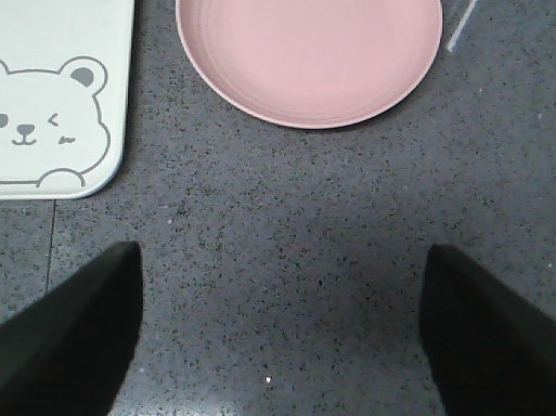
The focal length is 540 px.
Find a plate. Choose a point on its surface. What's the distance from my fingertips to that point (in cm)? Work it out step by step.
Where the fingertips would meet: at (288, 283), depth ≈ 12.0 cm
Plate: at (309, 14), depth ≈ 42.1 cm
Forward = object depth − fingertip depth = 42.1 − 12.0 = 30.1 cm
Right of the fingertips ≈ 1.7 cm
Down from the fingertips ≈ -13.6 cm
Straight-line distance = √(forward² + right² + down²) = √(30.1² + 1.7² + (-13.6)²) = 33.1 cm
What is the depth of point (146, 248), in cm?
35.8
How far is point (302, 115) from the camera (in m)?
0.381
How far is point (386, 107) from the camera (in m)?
0.374
